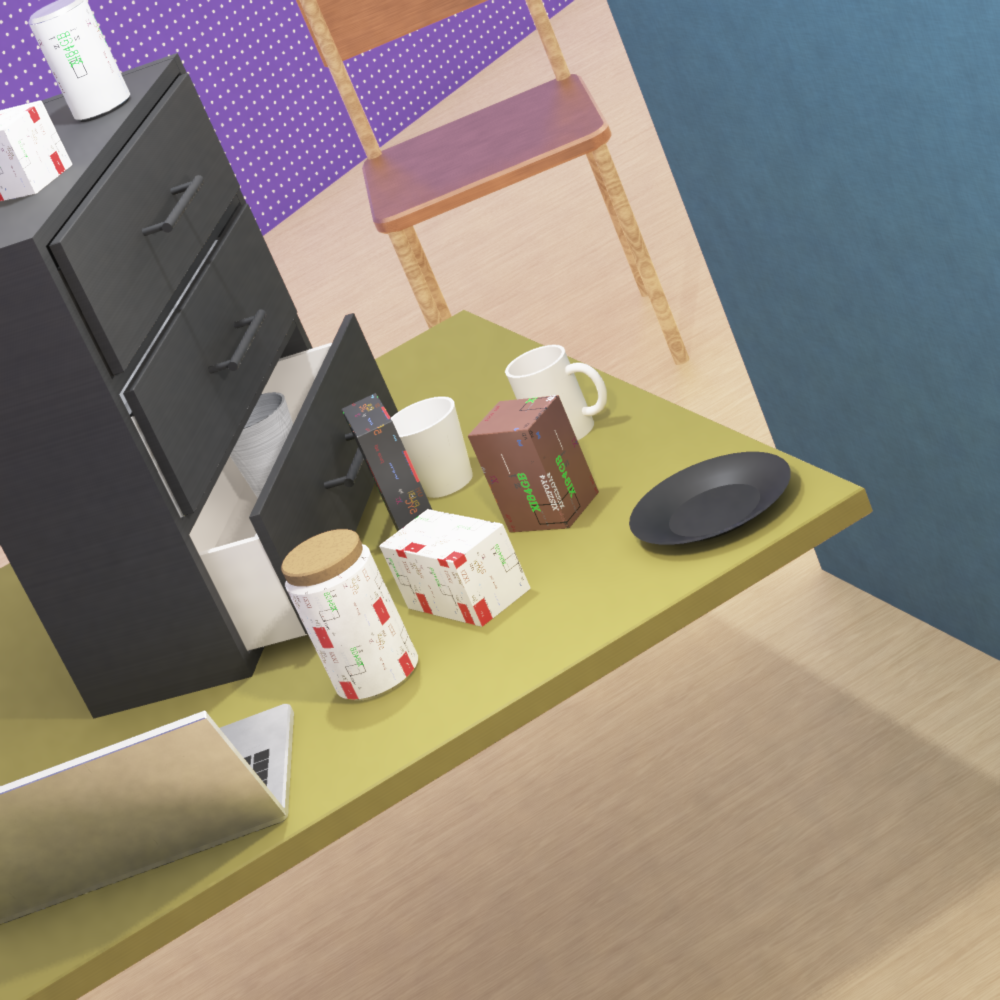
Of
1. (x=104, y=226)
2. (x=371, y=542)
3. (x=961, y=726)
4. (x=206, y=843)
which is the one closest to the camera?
(x=206, y=843)

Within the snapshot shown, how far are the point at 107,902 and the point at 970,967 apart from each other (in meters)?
0.996

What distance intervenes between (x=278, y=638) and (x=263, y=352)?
1.257ft

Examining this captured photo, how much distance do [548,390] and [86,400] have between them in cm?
55.1

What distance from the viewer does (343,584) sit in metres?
2.375

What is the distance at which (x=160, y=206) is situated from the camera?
8.661 feet

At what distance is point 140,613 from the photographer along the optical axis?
8.386 ft

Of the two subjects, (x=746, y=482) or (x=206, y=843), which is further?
(x=746, y=482)

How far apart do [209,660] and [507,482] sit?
358 mm

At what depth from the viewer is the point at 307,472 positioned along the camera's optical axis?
8.721 ft

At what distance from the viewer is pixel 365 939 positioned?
10.635 feet

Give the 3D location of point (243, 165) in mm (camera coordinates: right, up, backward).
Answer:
(-623, 812, -6070)

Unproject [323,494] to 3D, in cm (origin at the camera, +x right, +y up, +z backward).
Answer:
(-18.9, 0.6, -268.5)

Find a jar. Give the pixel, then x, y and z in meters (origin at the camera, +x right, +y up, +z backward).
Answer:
(349, 615), at (-0.144, -0.110, -2.387)

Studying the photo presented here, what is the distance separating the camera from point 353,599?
2384 mm

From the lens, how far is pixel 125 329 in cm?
247.9

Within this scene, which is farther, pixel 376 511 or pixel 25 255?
pixel 376 511

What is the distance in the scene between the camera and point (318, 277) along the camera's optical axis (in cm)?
567.8

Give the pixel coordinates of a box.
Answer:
(387, 460)
